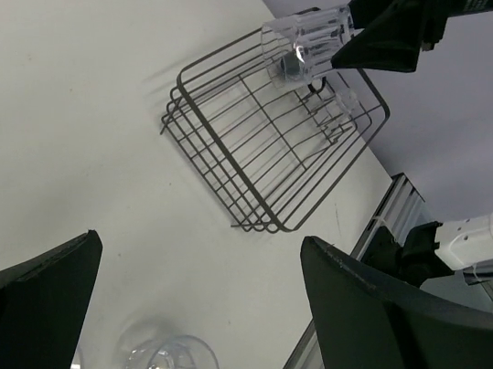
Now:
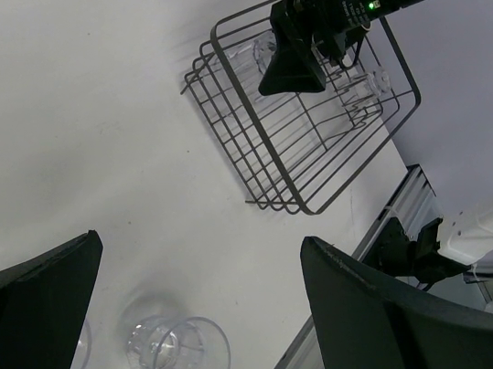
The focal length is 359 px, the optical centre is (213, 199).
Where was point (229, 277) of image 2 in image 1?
[219, 298]
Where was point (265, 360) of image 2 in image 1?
out of view
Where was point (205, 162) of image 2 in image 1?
[187, 192]
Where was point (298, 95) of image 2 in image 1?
[272, 122]
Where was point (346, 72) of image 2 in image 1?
[317, 95]
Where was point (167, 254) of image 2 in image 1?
[158, 281]
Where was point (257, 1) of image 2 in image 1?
[223, 43]
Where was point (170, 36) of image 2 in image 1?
[146, 83]
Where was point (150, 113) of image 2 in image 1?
[132, 154]
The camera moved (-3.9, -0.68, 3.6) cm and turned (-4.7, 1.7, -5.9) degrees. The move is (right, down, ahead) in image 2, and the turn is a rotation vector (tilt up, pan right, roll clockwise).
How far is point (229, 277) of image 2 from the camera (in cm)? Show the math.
Match in image 1: (219, 298)
Lens distortion: small
Without the rotation = (219, 298) rotated by (4.7, -1.7, 5.9) degrees = (200, 267)
Disparity in x = 200 − 229 = -29 px
Pixels from centre = 200 − 213 = -13 px
Depth = (focal length × move right − pixels from centre × move ahead) ÷ disparity = (359 × (-3.9) − (-13) × 3.6) ÷ (-29) = (-1400.1 − (-46.8)) ÷ (-29) = -1353.3 ÷ (-29) = 46.7 cm
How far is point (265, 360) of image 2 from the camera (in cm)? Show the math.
Match in image 1: out of view, so can't triangulate
Estimated depth ≈ 48.4 cm
